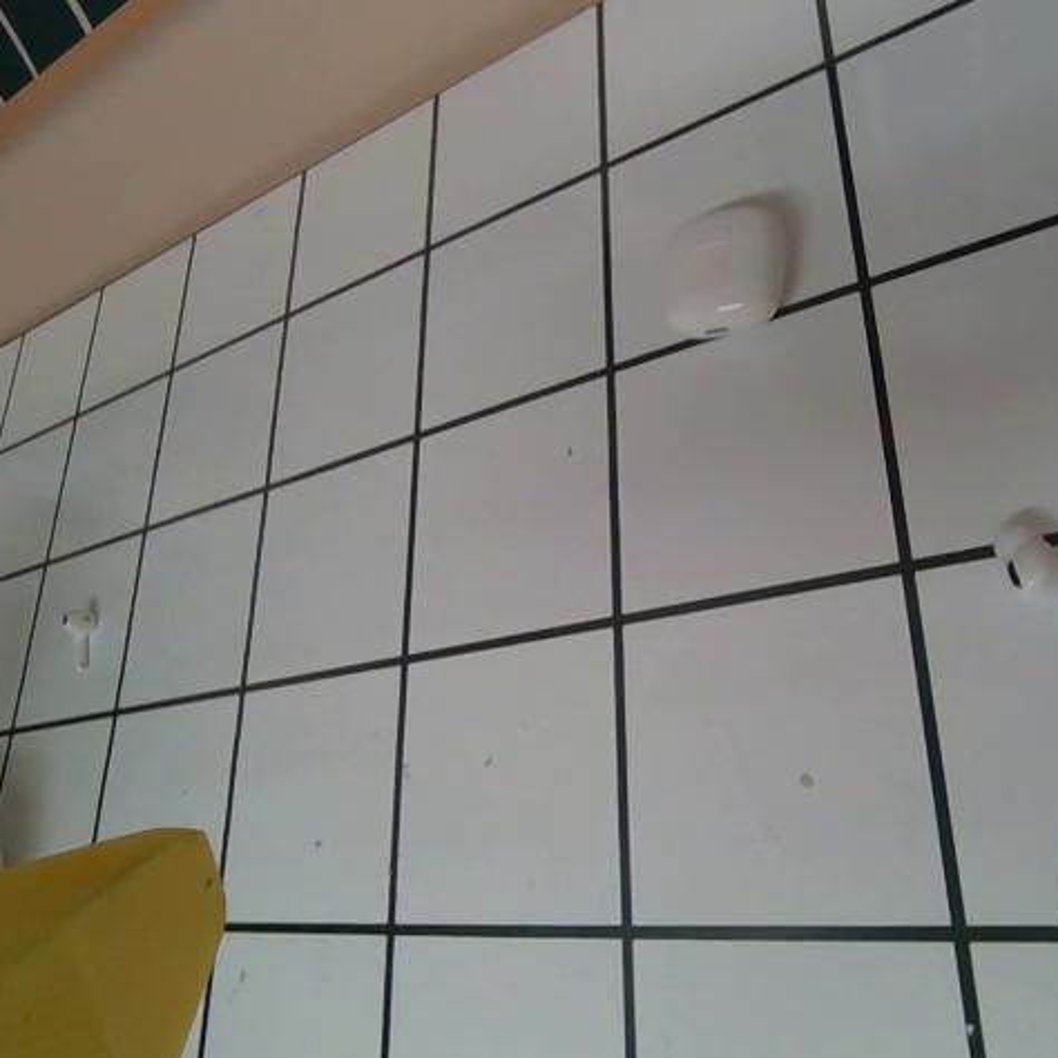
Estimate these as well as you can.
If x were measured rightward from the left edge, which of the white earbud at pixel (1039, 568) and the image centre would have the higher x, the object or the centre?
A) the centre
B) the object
B

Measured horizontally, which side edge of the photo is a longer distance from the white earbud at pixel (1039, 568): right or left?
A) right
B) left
B

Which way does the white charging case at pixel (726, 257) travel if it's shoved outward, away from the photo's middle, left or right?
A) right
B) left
A

